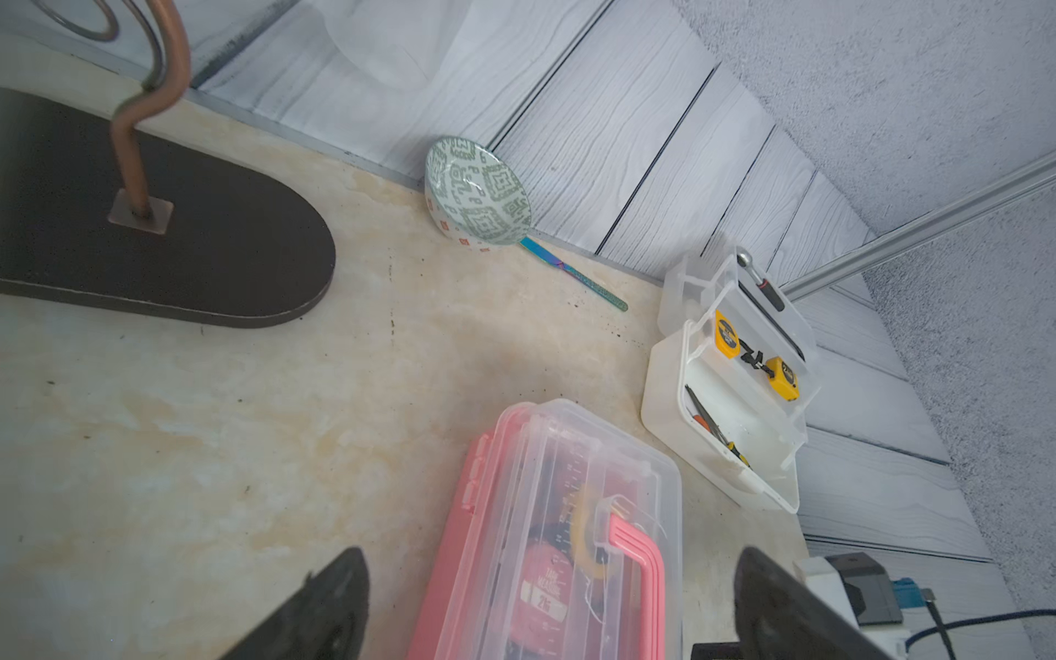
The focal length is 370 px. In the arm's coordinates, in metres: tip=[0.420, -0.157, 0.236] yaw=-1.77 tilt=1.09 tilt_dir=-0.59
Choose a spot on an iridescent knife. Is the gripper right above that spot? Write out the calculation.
Iridescent knife: at (559, 264)
Where the gripper would land: (346, 557)
Offset right in the image ≈ 0.184 m
Offset up in the image ≈ 0.320 m
Image right, in the arm's axes = (cos(yaw), sin(yaw)) = (cos(-1.77), sin(-1.77)) = (-0.198, -0.980)
Image up, in the arm's axes = (-sin(yaw), cos(yaw)) = (0.980, -0.198)
Move = offset right · image right + offset up · image up = 0.184 · (-0.198, -0.980) + 0.320 · (0.980, -0.198) = (0.277, -0.244) m
New position = tip + move = (0.420, -0.157) + (0.277, -0.244) = (0.697, -0.401) m
Length of the move = √(0.277² + (-0.244)²) = 0.369 m
Lined up (within 0.02 m)? 0.369 ≥ 0.02, so no
